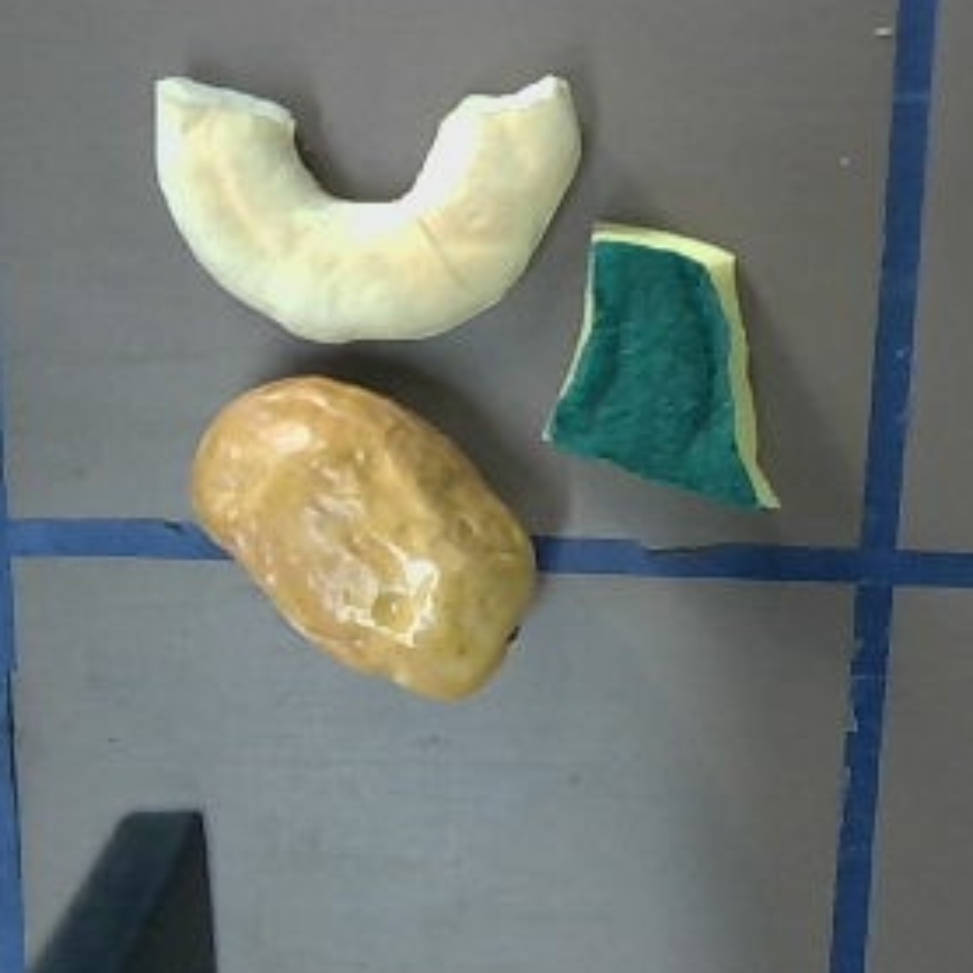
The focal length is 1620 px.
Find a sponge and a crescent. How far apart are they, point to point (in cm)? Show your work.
Sponge: pixel (663, 362), depth: about 39.7 cm
Crescent: pixel (365, 229), depth: about 39.2 cm
Difference across the image: about 7.9 cm
Depth difference = 39.7 - 39.2 = 0.5 cm
Total distance = sqrt(difference across the image^2 + depth difference^2) = sqrt(7.9^2 + 0.5^2) = 7.9 cm
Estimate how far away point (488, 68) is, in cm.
41.1
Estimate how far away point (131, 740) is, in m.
0.45
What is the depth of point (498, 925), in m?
0.45
